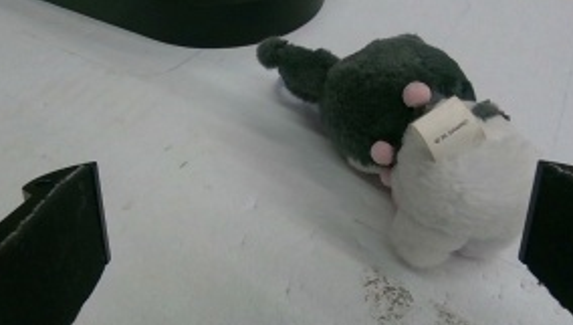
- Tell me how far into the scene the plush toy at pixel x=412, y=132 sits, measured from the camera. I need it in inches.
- About 5.7 in
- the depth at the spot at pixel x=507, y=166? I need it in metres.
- About 0.140 m
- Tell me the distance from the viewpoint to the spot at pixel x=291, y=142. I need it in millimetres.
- About 219 mm
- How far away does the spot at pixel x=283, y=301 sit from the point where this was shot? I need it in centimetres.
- About 16.1 cm
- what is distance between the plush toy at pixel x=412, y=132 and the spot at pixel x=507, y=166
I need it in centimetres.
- About 3.1 cm
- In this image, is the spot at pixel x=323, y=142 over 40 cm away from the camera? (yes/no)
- No
